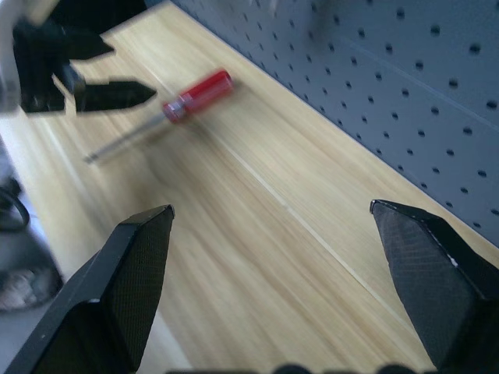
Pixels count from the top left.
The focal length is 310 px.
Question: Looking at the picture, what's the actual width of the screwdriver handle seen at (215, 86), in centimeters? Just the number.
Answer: 2.5

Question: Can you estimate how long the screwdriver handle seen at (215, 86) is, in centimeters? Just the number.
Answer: 8.3

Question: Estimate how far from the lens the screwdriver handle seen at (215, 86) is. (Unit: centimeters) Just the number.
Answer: 34.1

